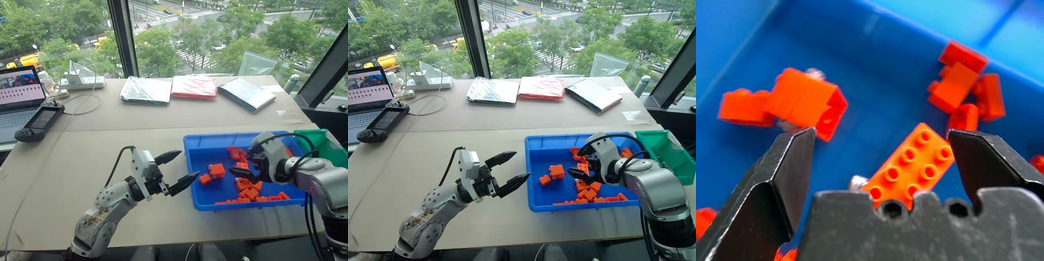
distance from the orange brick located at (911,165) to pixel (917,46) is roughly 9.6 centimetres
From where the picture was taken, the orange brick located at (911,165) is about 12.8 centimetres away.
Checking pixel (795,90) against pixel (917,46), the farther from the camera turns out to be pixel (917,46).
